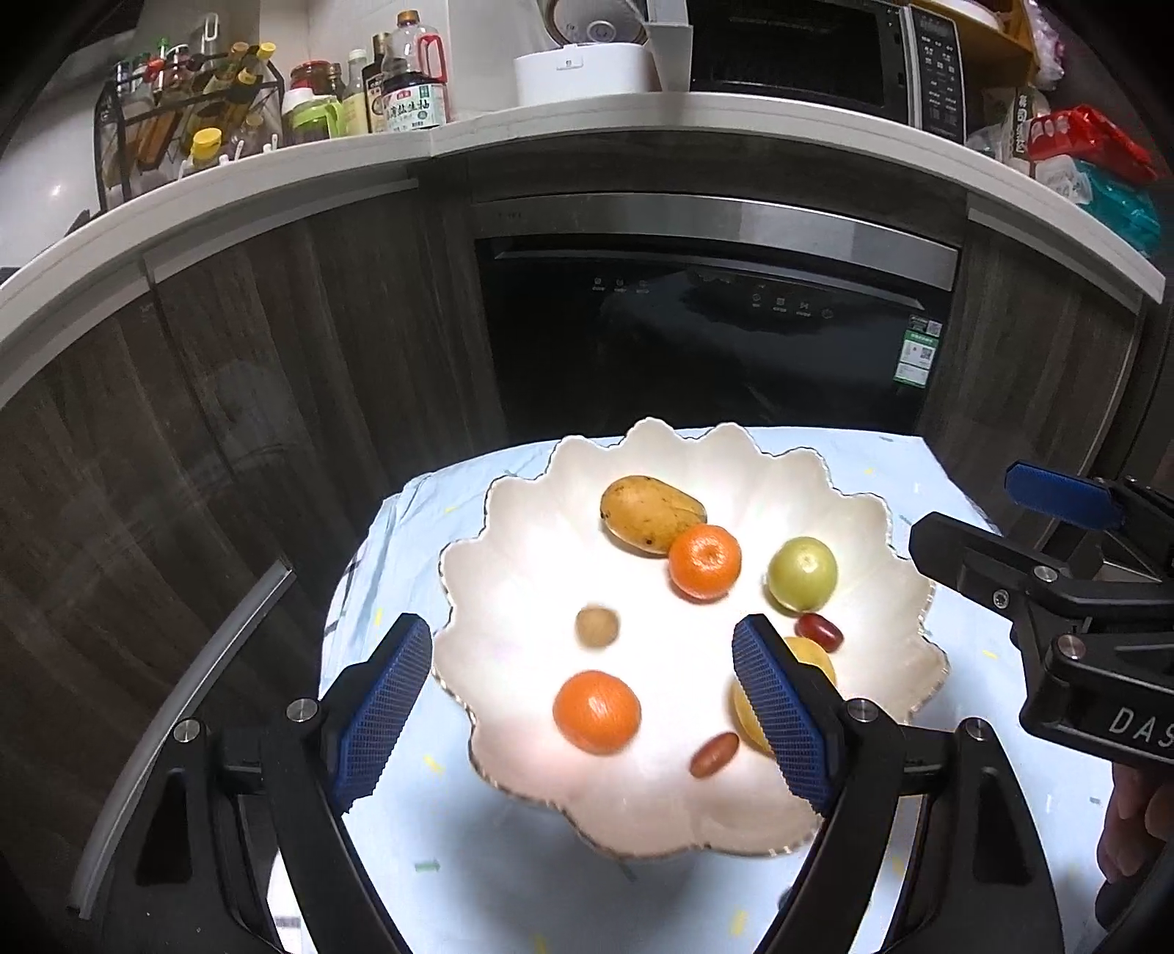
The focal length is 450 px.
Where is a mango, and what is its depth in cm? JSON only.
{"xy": [650, 511], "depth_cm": 29.1}
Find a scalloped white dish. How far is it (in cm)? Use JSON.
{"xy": [513, 514], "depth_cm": 28.3}
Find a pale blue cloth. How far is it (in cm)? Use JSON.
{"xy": [916, 470], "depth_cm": 35.4}
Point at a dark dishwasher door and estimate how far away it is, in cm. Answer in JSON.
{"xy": [698, 344], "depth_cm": 50.2}
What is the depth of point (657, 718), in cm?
22.5
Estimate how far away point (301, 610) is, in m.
0.436
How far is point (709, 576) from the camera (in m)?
0.262
